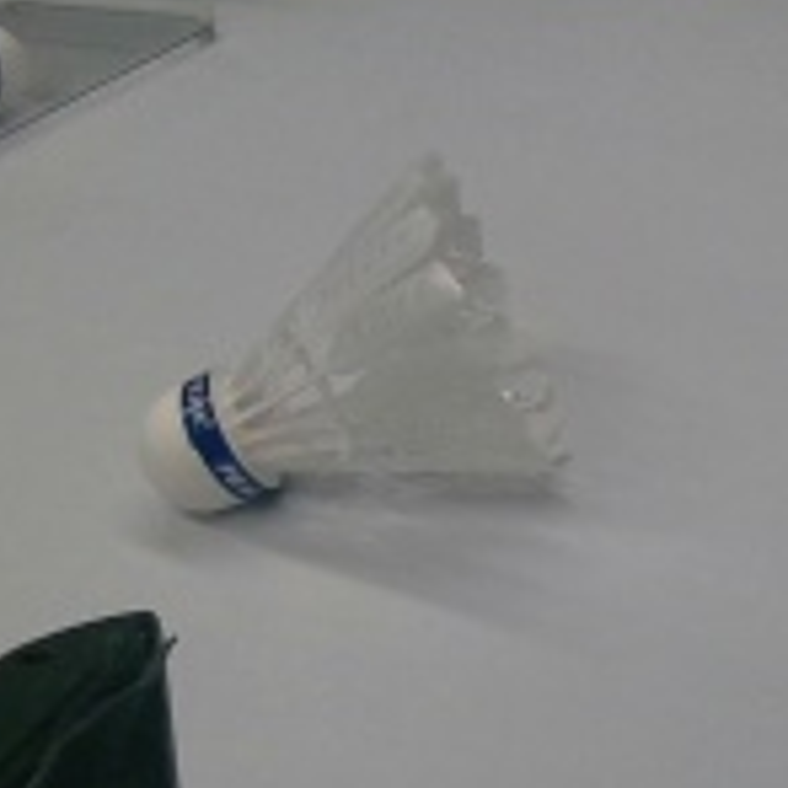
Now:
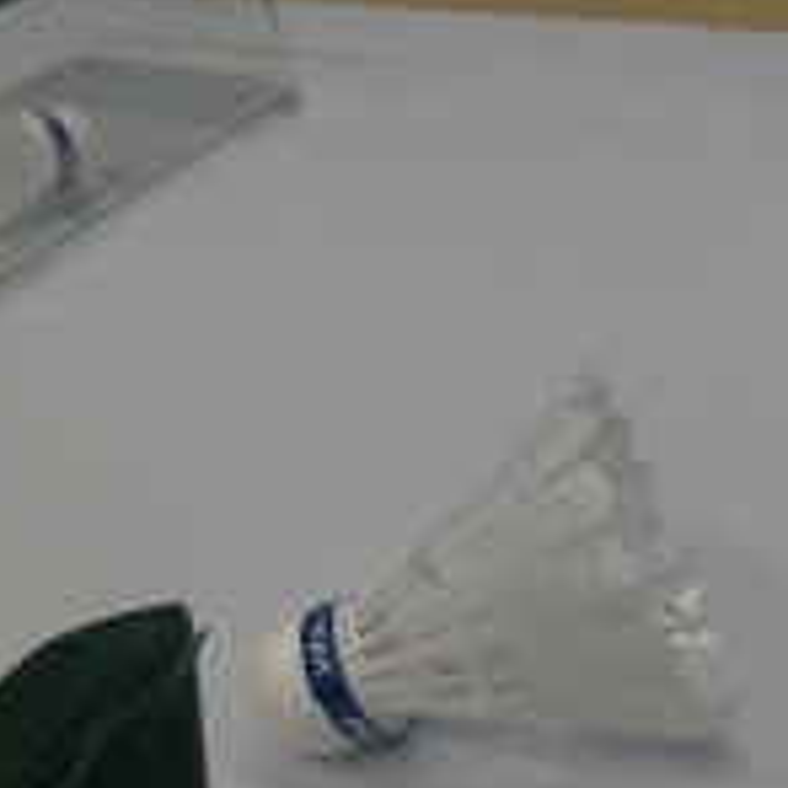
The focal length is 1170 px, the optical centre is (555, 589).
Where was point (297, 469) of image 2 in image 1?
[195, 312]
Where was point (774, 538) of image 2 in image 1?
[616, 346]
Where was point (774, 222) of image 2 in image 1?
[641, 116]
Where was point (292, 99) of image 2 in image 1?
[209, 30]
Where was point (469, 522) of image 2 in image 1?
[324, 278]
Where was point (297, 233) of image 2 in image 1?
[207, 136]
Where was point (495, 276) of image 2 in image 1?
[387, 163]
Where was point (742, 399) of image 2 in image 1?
[599, 247]
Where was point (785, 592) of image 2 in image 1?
[621, 384]
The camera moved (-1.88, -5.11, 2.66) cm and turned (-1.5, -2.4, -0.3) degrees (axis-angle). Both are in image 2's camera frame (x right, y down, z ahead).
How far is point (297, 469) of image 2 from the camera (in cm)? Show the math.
Match in image 1: (195, 312)
Lens distortion: small
Corrected for the turn = (195, 312) rotated by (1.5, 2.4, 0.3) degrees = (247, 281)
Parallax in y = 281 − 469 = -188 px
Pixels from centre = 281 − 589 = -308 px
Depth = (focal length × move down − pixels from centre × move ahead) / parallax = (1170 × (-5.11) − (-308) × 2.66) / (-188) = (-5978.7 − (-819.28)) / (-188) = -5159.42 / (-188) = 27.4 cm
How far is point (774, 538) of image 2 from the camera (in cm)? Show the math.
Match in image 1: (616, 346)
Lens distortion: small
Corrected for the turn = (616, 346) rotated by (1.5, 2.4, 0.3) degrees = (667, 314)
Parallax in y = 314 − 538 = -224 px
Pixels from centre = 314 − 589 = -275 px
Depth = (focal length × move down − pixels from centre × move ahead) / parallax = (1170 × (-5.11) − (-275) × 2.66) / (-224) = (-5978.7 − (-731.5)) / (-224) = -5247.2 / (-224) = 23.4 cm
